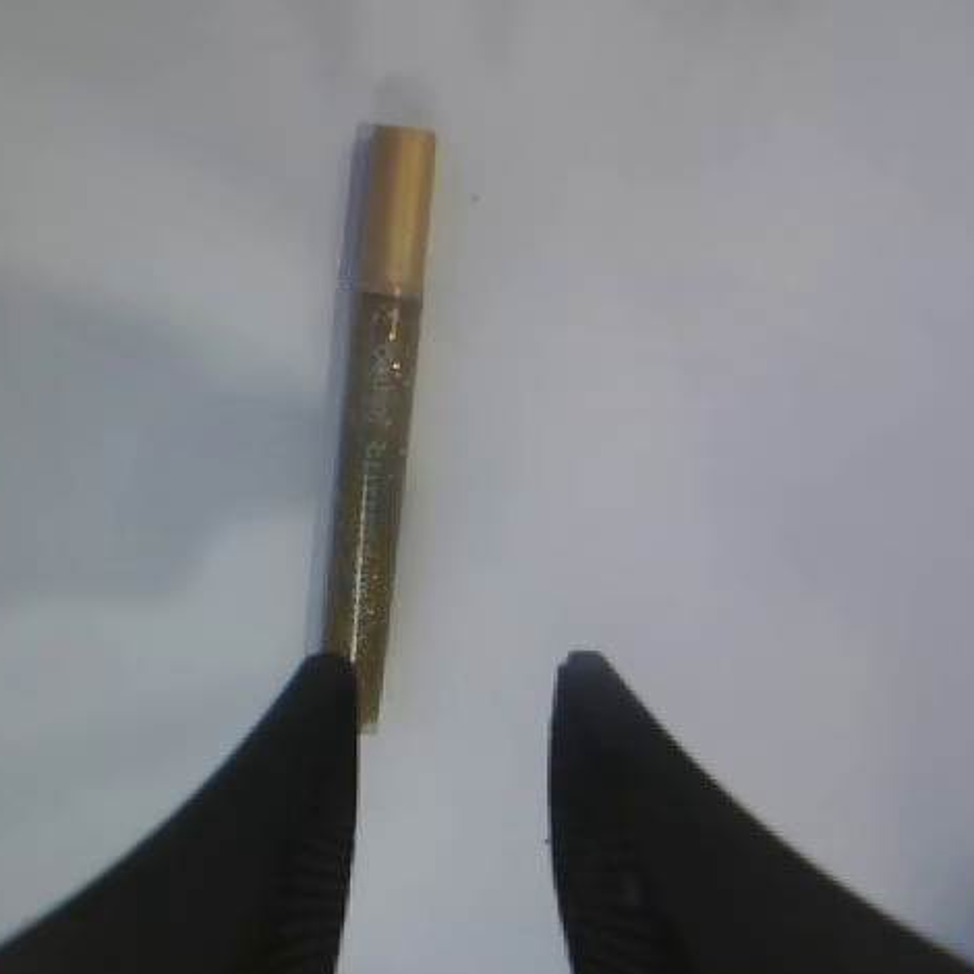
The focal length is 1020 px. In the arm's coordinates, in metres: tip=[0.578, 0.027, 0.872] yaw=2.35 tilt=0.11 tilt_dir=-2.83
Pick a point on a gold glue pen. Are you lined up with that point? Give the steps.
Gold glue pen: at (400, 158)
Spot straight below the gripper: (426, 487)
Offset right in the picture ≈ -0.005 m
Offset up in the picture ≈ 0.069 m
Picture right, in the arm's axes = (cos(yaw), sin(yaw)) = (cos(2.35), sin(2.35)) = (-0.703, 0.711)
Picture up, in the arm's axes = (-sin(yaw), cos(yaw)) = (-0.711, -0.703)
Move = offset right × picture right + offset up × picture up = -0.005 × (-0.703, 0.711) + 0.069 × (-0.711, -0.703) = (-0.046, -0.052) m
Goal = tip + move = (0.578, 0.027) + (-0.046, -0.052) = (0.532, -0.025) m
Length of the move = √((-0.046)² + (-0.052)²) = 0.069 m
Lined up (within 0.02 m)? 0.069 ≥ 0.02, so no
